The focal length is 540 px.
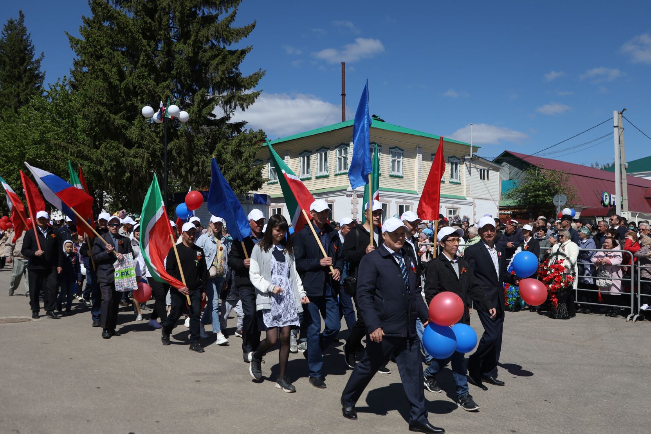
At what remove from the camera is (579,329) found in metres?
10.2

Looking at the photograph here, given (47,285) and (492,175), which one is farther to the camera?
(492,175)

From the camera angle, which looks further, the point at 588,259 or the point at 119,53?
the point at 119,53

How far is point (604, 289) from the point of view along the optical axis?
11.7m

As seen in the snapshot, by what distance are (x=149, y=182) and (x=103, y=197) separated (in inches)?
471

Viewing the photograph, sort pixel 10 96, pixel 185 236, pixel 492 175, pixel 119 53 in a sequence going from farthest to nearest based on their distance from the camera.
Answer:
1. pixel 10 96
2. pixel 492 175
3. pixel 119 53
4. pixel 185 236

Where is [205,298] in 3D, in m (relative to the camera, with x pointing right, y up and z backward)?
(-1.93, -1.32, -8.83)

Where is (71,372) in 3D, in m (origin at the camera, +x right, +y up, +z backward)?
(-3.20, -1.96, -6.96)

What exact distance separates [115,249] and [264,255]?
16.1 feet

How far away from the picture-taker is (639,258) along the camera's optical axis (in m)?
11.2

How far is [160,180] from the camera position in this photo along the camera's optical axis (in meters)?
26.6

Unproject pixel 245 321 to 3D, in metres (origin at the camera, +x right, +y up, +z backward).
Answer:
(-1.02, -1.34, -7.01)

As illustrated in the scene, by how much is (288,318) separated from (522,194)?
40.1 m

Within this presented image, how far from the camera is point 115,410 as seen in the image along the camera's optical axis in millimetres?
5490

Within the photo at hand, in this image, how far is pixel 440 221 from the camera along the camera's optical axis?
18943 mm

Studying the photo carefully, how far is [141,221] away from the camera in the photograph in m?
8.97

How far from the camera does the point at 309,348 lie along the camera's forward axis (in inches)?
261

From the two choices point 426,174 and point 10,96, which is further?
point 10,96

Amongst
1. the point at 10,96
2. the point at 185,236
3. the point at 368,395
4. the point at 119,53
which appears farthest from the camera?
the point at 10,96

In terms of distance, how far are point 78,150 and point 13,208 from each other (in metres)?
15.4

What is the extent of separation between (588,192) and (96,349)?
161 feet

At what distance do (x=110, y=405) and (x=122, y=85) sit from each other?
2270 centimetres

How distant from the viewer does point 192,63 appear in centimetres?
2667
